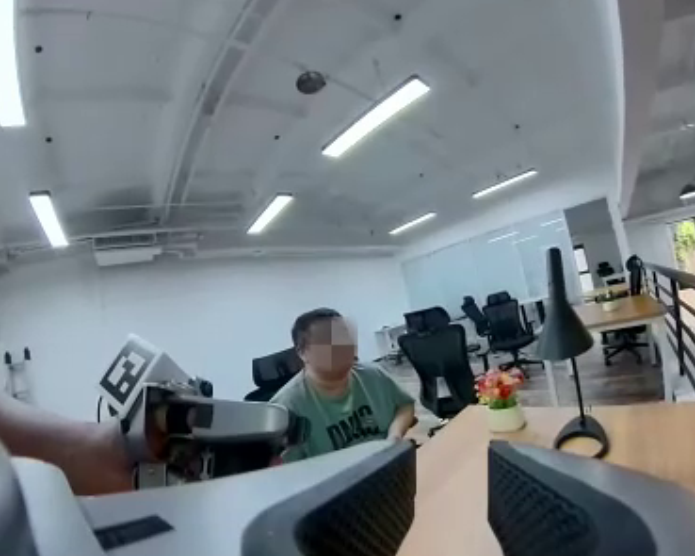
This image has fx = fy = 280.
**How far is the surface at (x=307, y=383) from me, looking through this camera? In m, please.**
around 1.02 meters

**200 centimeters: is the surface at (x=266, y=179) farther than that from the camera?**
yes

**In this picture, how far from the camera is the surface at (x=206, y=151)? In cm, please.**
around 362 centimeters

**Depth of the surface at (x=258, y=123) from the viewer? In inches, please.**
around 132 inches

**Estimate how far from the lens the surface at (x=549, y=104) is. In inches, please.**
around 121 inches

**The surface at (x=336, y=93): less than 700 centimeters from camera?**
yes

